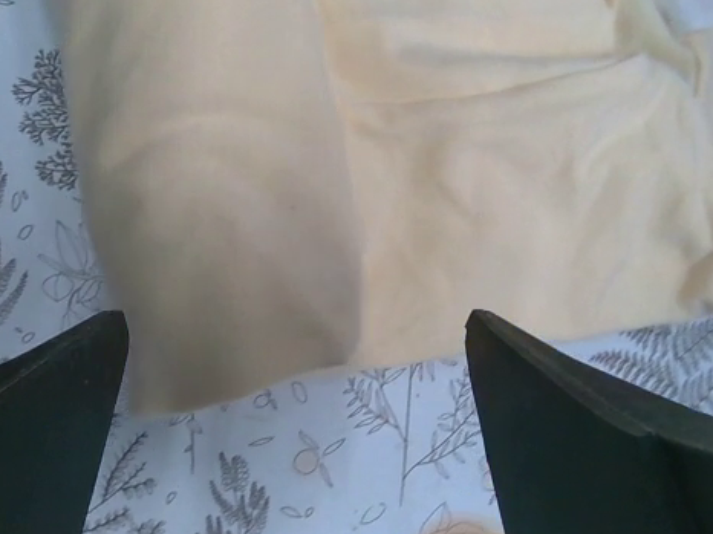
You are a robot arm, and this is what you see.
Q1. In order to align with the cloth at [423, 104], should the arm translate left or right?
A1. Pretty sure it's right.

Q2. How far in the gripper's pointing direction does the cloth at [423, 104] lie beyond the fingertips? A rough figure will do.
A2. The cloth at [423, 104] is 9cm ahead.

